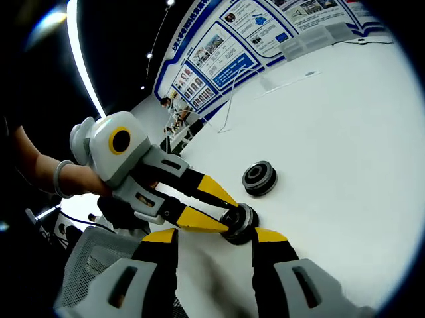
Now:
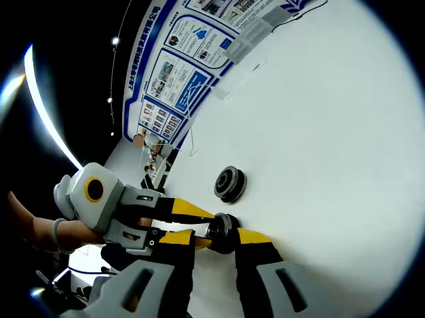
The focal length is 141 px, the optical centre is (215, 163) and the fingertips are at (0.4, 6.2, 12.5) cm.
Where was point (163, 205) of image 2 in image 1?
[189, 177]
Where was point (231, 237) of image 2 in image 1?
[248, 231]
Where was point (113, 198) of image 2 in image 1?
[136, 154]
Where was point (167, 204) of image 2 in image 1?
[193, 177]
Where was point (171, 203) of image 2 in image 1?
[199, 178]
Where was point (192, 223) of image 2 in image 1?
[212, 204]
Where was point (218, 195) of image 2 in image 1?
[245, 185]
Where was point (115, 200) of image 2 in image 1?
[138, 157]
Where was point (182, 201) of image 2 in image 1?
[211, 180]
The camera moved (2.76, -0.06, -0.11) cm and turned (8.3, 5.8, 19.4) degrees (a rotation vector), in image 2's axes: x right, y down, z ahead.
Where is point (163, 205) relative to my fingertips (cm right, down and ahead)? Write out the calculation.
In image 1: (189, 177)
Lens distortion: too large to triangulate
Estimated depth ≈ 14.3 cm
Right of the camera ≈ -5.7 cm
Down from the camera ≈ 4.6 cm
Offset = (right, down, depth) - fingertips = (-5.7, 4.6, 14.3) - (0.4, 6.2, 12.5) = (-6.1, -1.6, 1.8) cm
If I closed now, would that point be between the fingertips? no
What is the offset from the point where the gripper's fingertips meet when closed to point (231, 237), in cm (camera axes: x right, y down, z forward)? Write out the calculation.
In image 1: (248, 231)
Lens distortion: too large to triangulate
Estimated depth ≈ 11.6 cm
Right of the camera ≈ 1.5 cm
Down from the camera ≈ 6.7 cm
Offset = (right, down, depth) - fingertips = (1.5, 6.7, 11.6) - (0.4, 6.2, 12.5) = (1.1, 0.5, -0.9) cm
If I closed now, would that point be between the fingertips? yes
